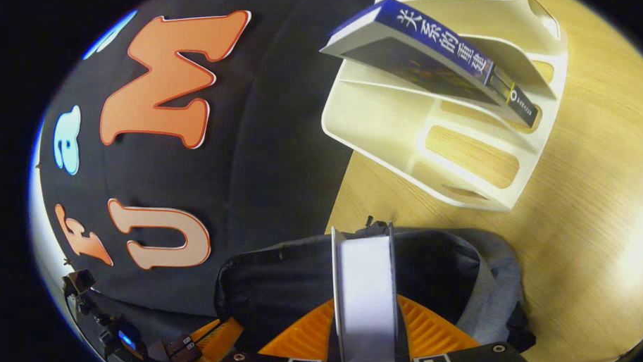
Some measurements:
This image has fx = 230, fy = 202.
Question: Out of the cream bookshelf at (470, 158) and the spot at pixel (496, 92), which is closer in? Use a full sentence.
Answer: In this photo, of the cream bookshelf at (470, 158) and the spot at pixel (496, 92), the one closer to the camera is the spot at pixel (496, 92).

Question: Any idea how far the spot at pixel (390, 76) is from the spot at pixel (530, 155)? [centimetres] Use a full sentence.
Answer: The segment joining the spot at pixel (390, 76) and the spot at pixel (530, 155) has a length of 24.8 cm.

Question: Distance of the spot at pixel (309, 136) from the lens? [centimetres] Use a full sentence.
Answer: The depth of the spot at pixel (309, 136) is 58.7 cm.

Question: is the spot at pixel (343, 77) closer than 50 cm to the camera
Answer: yes

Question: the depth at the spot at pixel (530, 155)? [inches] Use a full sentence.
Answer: The camera is separated from the spot at pixel (530, 155) by 7.5 in.

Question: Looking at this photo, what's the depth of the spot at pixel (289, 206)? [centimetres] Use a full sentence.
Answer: The distance between the lens and the spot at pixel (289, 206) is 66.9 cm.

